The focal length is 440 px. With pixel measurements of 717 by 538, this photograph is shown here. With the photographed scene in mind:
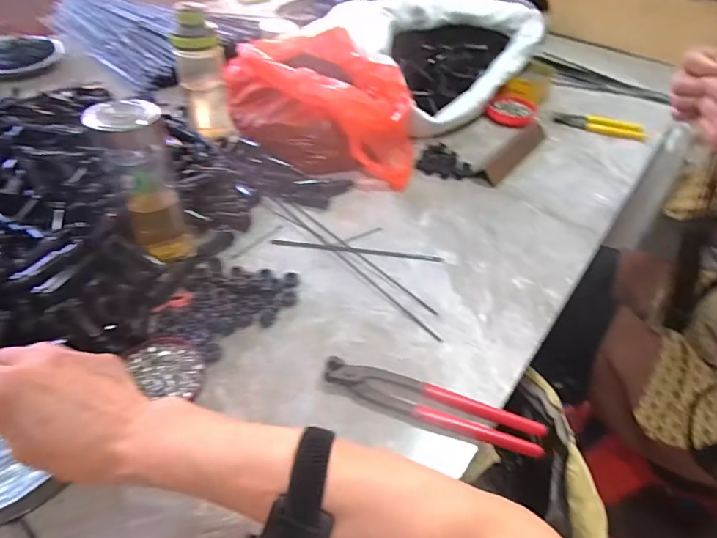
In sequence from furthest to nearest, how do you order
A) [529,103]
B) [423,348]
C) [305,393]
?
[529,103]
[423,348]
[305,393]

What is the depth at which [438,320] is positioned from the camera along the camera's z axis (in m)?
0.48

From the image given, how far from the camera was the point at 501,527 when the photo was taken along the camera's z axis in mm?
225

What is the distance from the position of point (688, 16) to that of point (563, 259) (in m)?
1.09

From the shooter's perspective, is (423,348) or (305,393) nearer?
(305,393)

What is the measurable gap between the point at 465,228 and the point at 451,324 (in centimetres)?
17.2

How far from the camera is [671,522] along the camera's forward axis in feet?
3.13

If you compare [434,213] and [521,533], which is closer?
[521,533]

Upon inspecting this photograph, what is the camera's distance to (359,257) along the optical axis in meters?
0.54

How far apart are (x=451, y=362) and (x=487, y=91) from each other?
56.5cm

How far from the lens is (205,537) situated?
1.056 ft

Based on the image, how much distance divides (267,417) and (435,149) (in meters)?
0.51

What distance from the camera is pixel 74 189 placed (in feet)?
1.73

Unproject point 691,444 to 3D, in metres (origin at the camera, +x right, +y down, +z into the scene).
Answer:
(0.451, 0.238, 0.592)

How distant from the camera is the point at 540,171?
70.0 centimetres

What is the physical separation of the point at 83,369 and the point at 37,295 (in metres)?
0.17

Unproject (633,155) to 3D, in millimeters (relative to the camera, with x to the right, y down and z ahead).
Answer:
(475, -197, 757)

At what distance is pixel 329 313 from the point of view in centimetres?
47.8

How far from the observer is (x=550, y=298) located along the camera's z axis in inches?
19.99

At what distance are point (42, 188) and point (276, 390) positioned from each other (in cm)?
40.3

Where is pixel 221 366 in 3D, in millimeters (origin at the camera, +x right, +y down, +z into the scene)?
(-133, 94, 422)

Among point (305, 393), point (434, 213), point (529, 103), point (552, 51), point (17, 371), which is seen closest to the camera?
point (17, 371)

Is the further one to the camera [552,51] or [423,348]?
[552,51]
